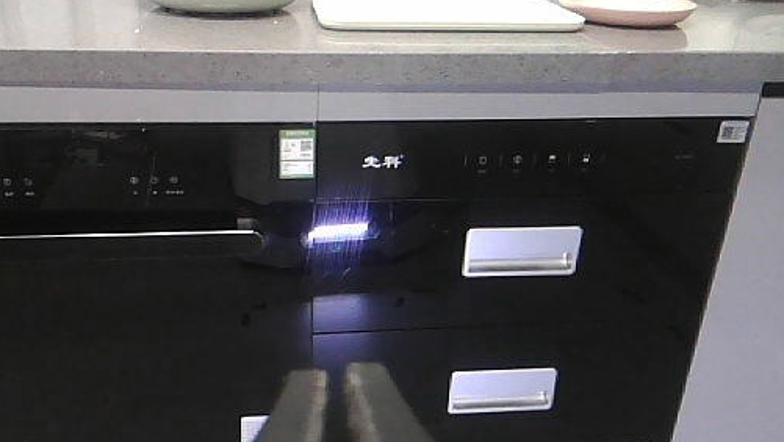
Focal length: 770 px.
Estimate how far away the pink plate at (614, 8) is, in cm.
108.9
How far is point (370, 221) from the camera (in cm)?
101.5
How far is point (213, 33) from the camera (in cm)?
100.4
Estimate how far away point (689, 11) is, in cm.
111.8
